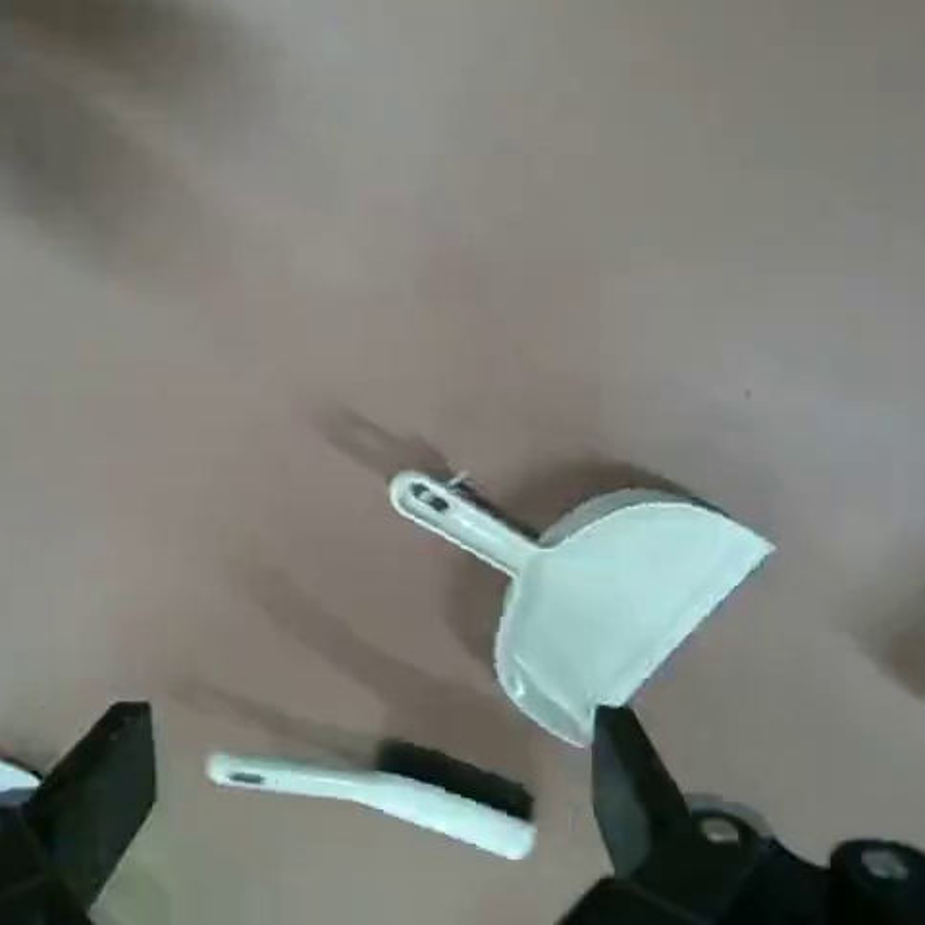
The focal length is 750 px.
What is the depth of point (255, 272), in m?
0.547
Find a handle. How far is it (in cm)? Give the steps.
Pixel: (421, 500)
Endpoints: (391, 481), (528, 560)
Size in the image = sqrt((528 - 391)^2 + (560 - 481)^2) = 158 px
Actual size ≈ 11.9 cm
Distance = focal length * actual size / size in the image = 750 * 11.9 / 158 = 56.5 cm
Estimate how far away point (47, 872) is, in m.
0.086
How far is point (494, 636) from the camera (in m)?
0.629
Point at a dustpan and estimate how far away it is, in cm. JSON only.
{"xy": [627, 577], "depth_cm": 59.6}
